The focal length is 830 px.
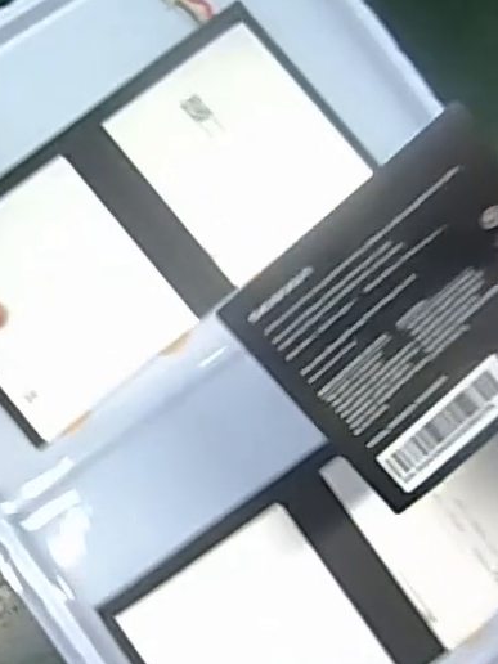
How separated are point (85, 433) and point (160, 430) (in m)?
0.03

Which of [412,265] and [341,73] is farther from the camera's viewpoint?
[341,73]

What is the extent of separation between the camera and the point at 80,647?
0.29 metres

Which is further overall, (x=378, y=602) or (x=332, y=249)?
(x=378, y=602)

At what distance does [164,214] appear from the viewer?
0.33m

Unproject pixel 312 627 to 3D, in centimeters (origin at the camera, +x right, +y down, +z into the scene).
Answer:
(2.9, 13.7, 37.5)

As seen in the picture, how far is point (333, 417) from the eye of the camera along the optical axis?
0.23 meters

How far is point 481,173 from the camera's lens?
21.3 centimetres

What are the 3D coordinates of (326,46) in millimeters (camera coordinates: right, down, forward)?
(31, -114, 346)

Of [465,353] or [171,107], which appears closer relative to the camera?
[465,353]

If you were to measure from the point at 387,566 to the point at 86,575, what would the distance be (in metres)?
0.11

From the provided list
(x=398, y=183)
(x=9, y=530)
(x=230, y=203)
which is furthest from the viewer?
(x=230, y=203)

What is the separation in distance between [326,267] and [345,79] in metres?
0.16

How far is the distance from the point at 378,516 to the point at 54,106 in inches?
8.01

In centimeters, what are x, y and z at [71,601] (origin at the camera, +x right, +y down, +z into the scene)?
(-6.5, 9.8, 29.3)

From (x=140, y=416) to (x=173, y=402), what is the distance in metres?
0.01

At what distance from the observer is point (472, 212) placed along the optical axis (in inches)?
8.53

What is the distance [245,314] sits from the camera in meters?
0.21

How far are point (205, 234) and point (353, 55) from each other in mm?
96

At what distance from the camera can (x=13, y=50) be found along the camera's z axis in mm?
329

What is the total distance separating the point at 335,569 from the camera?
30.5 cm

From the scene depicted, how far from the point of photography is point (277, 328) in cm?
21.5

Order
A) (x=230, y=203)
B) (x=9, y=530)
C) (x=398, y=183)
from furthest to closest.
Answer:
(x=230, y=203) → (x=9, y=530) → (x=398, y=183)
